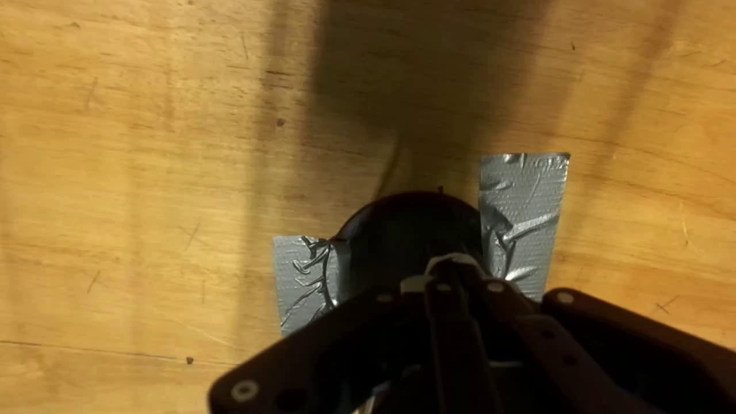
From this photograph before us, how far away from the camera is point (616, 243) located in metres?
0.252

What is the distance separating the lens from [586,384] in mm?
79

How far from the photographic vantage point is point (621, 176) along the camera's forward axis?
235 mm

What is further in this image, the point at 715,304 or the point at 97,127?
the point at 715,304

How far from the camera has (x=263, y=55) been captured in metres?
0.199

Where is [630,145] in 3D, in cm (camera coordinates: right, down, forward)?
(14.0, -3.5, 22.8)

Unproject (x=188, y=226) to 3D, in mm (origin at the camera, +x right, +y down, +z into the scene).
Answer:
(-101, 9, 233)

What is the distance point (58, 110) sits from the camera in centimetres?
20.5

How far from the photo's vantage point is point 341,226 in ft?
0.781

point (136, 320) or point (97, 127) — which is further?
point (136, 320)

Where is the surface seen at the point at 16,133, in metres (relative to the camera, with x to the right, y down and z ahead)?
(-0.174, -0.038, 0.208)

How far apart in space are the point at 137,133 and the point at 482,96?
17.4 centimetres

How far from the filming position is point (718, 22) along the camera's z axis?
20.5cm

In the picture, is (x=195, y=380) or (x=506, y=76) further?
(x=195, y=380)

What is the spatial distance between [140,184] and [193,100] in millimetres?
55

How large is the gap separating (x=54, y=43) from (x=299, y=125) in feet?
0.378

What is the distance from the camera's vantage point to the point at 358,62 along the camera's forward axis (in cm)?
20.3

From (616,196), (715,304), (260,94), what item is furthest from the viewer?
(715,304)

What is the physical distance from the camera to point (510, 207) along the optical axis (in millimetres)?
238

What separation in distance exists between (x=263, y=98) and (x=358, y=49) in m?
0.052

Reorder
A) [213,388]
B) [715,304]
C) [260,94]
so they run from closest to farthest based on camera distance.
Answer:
[213,388] < [260,94] < [715,304]

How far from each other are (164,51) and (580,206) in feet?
0.760

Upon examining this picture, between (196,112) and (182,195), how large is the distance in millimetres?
46
